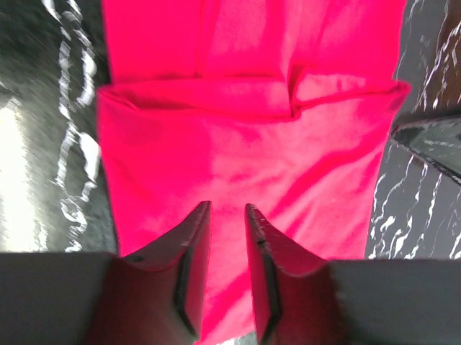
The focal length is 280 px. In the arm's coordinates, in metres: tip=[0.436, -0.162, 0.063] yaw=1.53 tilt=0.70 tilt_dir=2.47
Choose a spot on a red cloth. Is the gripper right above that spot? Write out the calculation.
Red cloth: pixel (263, 103)
Going straight down, the gripper lands at: (202, 188)
Offset right in the picture ≈ 0.037 m
Offset up in the picture ≈ 0.054 m
Picture right, in the arm's axes = (cos(yaw), sin(yaw)) = (cos(1.53), sin(1.53)) = (0.041, 0.999)
Picture up, in the arm's axes = (-sin(yaw), cos(yaw)) = (-0.999, 0.041)
Move = offset right × picture right + offset up × picture up = 0.037 × (0.041, 0.999) + 0.054 × (-0.999, 0.041) = (-0.052, 0.039) m
New position = tip + move = (0.436, -0.162) + (-0.052, 0.039) = (0.384, -0.123) m
Length of the move = √((-0.052)² + 0.039²) = 0.065 m
Lined up (within 0.02 m)? 0.065 ≥ 0.02, so no
